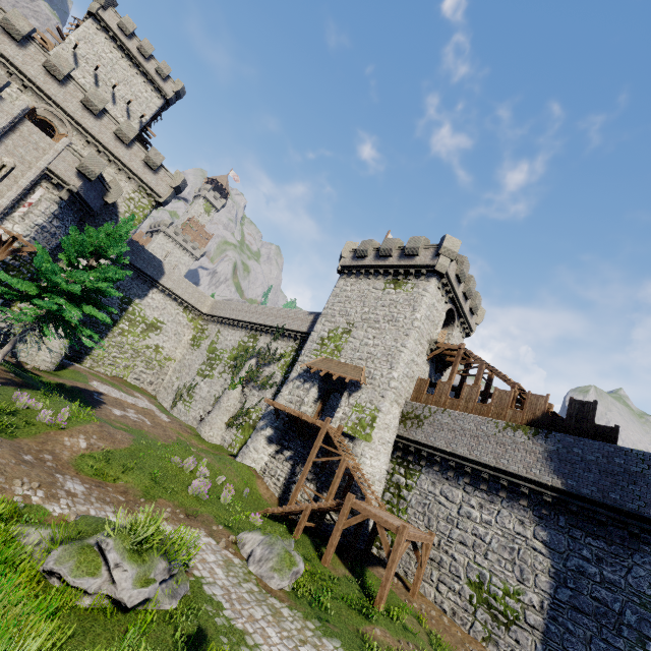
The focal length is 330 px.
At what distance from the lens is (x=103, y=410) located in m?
24.9

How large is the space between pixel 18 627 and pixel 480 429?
19683 mm

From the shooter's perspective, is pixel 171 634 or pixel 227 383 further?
pixel 227 383

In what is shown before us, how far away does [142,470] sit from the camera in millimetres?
15328

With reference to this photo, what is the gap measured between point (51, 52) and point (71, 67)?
13311 millimetres

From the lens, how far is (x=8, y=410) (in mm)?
13609

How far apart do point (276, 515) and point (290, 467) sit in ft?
13.0

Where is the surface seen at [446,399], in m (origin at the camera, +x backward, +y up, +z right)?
(-22.39, -5.07, 8.29)

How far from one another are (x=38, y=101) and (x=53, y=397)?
25433 mm

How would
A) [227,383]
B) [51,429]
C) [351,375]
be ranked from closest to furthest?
[51,429] → [351,375] → [227,383]

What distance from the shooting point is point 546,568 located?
1424 cm

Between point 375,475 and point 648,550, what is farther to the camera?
point 375,475

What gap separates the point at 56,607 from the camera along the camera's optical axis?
258 inches

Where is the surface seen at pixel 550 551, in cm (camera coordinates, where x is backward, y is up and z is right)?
(-1443, -1003, 999)

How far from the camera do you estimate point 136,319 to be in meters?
42.0

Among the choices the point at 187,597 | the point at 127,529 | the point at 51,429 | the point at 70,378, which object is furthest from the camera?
the point at 70,378

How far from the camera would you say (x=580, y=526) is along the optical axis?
46.6 ft

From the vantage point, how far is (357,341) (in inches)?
1039

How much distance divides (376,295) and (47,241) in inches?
1089

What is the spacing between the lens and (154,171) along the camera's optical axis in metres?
33.7

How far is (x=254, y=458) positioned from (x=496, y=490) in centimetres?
1664

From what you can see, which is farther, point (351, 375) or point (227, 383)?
point (227, 383)

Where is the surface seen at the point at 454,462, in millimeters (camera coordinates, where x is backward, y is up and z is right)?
(-19219, -8078, 7597)
